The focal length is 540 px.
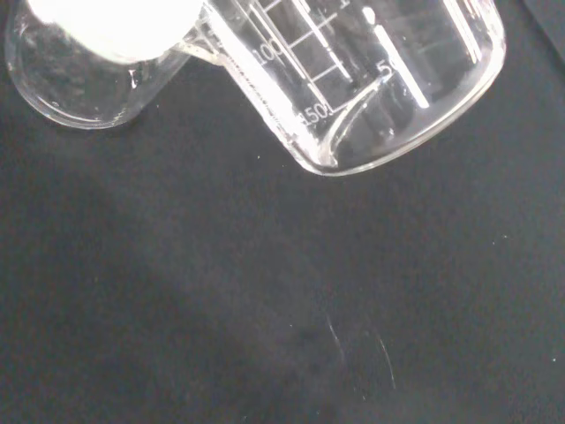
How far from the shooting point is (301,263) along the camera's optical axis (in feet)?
0.946

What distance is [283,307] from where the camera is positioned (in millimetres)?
278

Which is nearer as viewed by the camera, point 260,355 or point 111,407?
point 111,407

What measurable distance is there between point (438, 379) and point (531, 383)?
0.299ft

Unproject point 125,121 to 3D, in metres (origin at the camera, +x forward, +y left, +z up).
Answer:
(0.249, 0.073, 0.042)

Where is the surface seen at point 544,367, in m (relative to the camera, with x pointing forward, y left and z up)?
(0.383, -0.182, -0.109)

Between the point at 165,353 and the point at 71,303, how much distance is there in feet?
0.153

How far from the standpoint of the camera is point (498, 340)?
0.362 m

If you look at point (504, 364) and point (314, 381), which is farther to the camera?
point (504, 364)

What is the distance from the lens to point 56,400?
0.708 ft

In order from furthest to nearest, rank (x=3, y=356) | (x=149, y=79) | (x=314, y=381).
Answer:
(x=314, y=381) > (x=149, y=79) > (x=3, y=356)

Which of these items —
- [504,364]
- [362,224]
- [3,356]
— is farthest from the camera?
[504,364]

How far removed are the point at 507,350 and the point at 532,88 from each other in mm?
207

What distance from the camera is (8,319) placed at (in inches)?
8.33

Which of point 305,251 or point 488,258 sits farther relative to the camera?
point 488,258

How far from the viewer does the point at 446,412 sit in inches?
12.85

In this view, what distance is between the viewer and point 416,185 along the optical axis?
1.129 feet

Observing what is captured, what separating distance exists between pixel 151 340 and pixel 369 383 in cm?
12.7

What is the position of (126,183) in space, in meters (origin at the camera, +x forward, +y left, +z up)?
(0.245, 0.072, 0.013)

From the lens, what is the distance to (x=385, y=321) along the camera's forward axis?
12.31 inches

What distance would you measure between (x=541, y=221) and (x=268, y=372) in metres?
0.256

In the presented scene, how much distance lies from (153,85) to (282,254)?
106mm

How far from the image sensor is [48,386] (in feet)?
0.706
